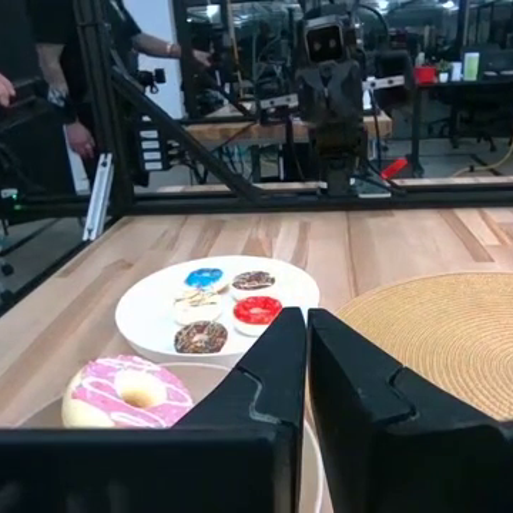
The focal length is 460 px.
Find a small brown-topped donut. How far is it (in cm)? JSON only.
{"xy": [203, 335], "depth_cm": 39.9}
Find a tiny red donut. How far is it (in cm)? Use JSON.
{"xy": [257, 311], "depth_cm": 42.8}
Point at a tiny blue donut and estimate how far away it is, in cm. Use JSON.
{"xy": [205, 277], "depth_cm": 49.7}
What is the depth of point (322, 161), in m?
0.734
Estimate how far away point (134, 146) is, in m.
0.787
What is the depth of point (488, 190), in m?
0.765
